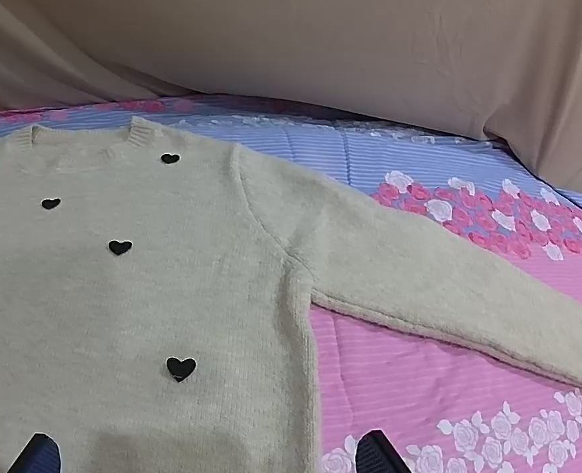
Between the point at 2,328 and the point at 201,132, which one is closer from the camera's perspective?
the point at 2,328

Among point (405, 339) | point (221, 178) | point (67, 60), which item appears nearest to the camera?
point (405, 339)

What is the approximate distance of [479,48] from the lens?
0.47m

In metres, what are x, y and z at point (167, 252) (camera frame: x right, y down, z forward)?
(-0.102, 0.012, 0.330)

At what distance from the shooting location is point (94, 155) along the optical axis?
424 millimetres

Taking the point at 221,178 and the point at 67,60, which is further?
the point at 67,60

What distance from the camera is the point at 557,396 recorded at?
293mm

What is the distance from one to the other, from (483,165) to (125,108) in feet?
1.73

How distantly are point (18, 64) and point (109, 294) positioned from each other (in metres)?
0.43

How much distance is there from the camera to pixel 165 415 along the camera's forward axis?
0.737ft

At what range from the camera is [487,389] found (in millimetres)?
287

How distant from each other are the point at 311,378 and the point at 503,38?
50.4 centimetres

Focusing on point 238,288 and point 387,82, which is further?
point 387,82

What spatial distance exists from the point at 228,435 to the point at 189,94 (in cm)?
51.8

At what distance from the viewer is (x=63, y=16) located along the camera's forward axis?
1.406ft

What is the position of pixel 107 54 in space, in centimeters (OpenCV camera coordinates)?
(-23.5, -26.8, 49.7)

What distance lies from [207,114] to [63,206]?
26.7 cm

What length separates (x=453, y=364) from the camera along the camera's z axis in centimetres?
30.1

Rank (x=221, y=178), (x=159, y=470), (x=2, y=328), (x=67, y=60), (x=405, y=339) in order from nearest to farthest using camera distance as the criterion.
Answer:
(x=159, y=470)
(x=2, y=328)
(x=405, y=339)
(x=221, y=178)
(x=67, y=60)

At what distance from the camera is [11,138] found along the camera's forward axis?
419 mm

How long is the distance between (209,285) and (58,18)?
42.8cm

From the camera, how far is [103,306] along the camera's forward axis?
0.28 metres

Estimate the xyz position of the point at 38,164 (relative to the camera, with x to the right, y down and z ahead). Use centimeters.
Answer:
(-28.1, -9.7, 40.7)
